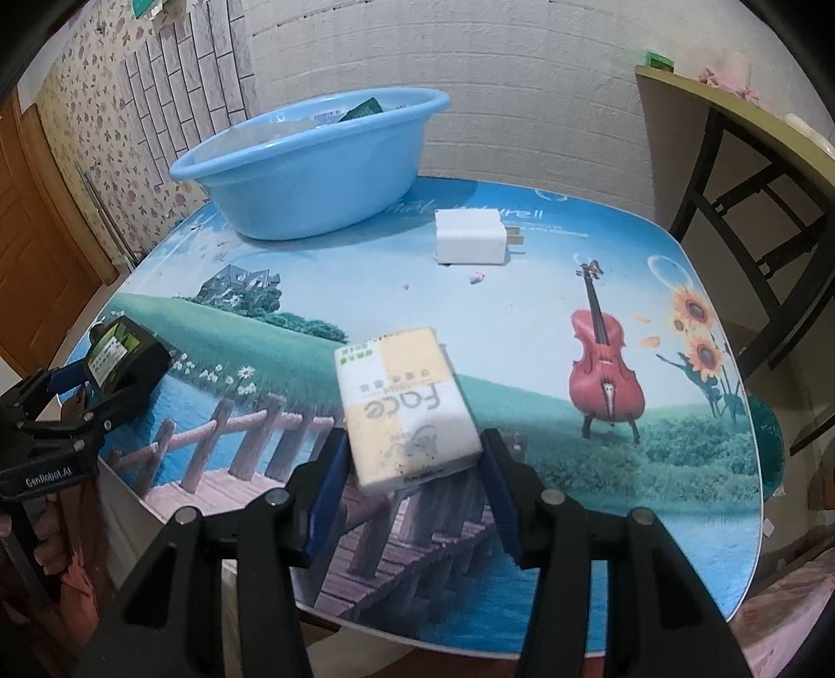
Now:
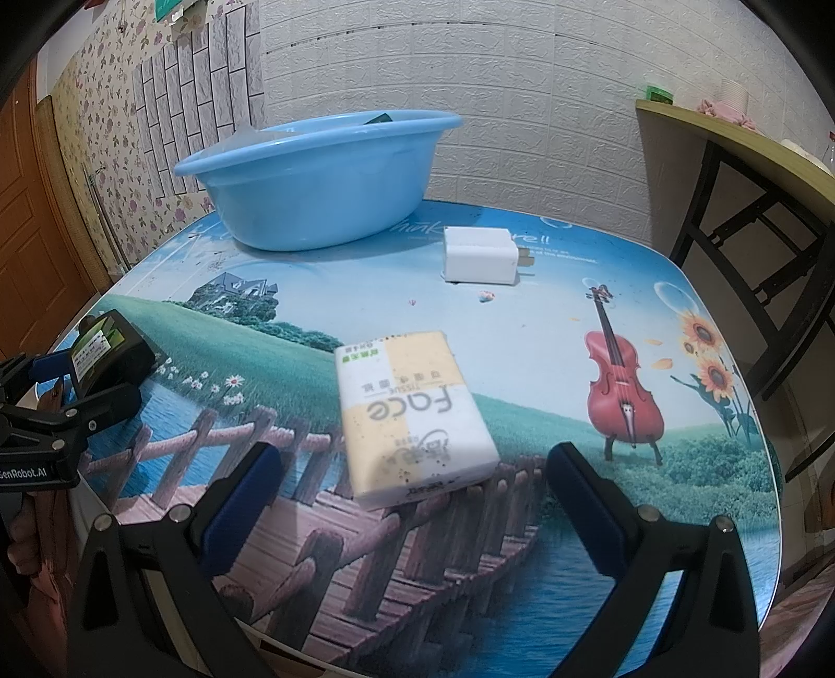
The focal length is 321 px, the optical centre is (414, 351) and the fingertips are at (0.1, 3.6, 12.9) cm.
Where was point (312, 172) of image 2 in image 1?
[304, 168]
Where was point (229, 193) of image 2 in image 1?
[226, 191]
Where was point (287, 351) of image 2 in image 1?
[292, 341]
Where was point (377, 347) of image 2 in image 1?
[371, 348]
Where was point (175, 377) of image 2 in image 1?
[191, 372]
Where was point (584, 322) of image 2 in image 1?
[572, 300]
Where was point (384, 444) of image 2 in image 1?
[380, 440]
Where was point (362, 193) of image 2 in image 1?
[354, 182]
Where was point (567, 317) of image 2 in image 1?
[554, 296]
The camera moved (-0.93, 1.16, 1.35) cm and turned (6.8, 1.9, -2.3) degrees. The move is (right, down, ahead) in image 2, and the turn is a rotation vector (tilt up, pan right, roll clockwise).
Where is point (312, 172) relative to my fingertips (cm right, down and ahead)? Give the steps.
Match in image 1: (304, 168)
Lens distortion: too large to triangulate
Depth by eye: about 16.4 cm
Right of the camera: about -6.1 cm
Down from the camera: about -10.8 cm
From the fingertips = (right, down, depth) - fingertips = (-6.1, -10.8, 16.4) - (0.1, 3.6, 12.9) = (-6.2, -14.4, 3.5) cm
Between the fingers? no
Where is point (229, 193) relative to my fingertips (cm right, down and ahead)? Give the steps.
Match in image 1: (226, 191)
Lens distortion: too large to triangulate
Depth by eye: about 17.4 cm
Right of the camera: about -12.7 cm
Down from the camera: about -10.9 cm
From the fingertips = (right, down, depth) - fingertips = (-12.7, -10.9, 17.4) - (0.1, 3.6, 12.9) = (-12.8, -14.5, 4.5) cm
Between the fingers? no
